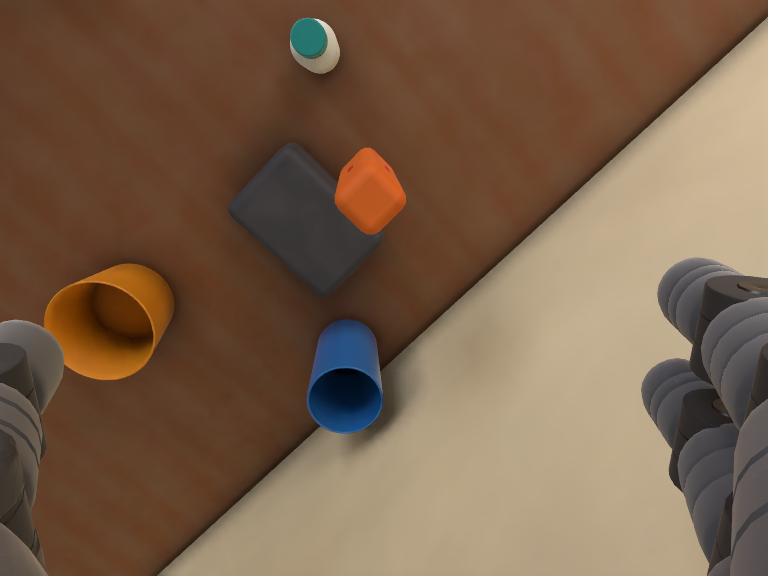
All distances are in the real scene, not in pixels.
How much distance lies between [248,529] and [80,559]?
0.881 feet

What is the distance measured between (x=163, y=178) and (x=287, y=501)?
353 mm

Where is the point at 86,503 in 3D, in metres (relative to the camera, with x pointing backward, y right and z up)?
(-0.675, -0.361, -0.261)

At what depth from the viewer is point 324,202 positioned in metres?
0.52

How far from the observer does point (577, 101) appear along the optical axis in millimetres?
551

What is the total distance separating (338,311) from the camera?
610 millimetres

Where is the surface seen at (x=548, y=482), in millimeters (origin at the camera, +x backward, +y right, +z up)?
(-322, 95, -113)

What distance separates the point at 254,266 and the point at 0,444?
0.51 meters

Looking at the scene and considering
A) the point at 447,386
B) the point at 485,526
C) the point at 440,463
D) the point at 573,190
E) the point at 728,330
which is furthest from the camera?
the point at 573,190

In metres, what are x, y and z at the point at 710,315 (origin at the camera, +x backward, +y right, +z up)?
(-0.124, 0.073, -0.006)

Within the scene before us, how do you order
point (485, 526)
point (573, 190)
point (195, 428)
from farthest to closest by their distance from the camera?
point (195, 428) > point (573, 190) > point (485, 526)

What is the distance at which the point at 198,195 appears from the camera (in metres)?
0.56

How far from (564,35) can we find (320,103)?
242 mm

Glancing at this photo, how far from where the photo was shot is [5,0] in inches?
19.71

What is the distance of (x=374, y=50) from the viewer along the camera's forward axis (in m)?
0.53

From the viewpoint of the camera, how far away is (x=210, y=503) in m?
0.68

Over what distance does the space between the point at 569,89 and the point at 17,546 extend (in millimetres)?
574

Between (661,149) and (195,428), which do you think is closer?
(661,149)

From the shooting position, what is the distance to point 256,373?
0.63 m

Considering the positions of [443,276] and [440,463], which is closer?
[440,463]

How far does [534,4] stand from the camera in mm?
521

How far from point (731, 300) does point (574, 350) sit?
0.28 metres

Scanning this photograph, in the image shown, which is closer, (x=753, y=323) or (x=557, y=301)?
(x=753, y=323)
